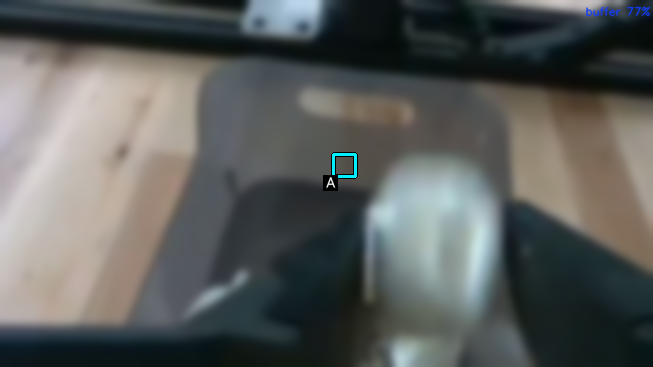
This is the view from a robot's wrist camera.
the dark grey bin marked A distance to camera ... 30 centimeters
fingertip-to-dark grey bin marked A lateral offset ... 4 centimeters left
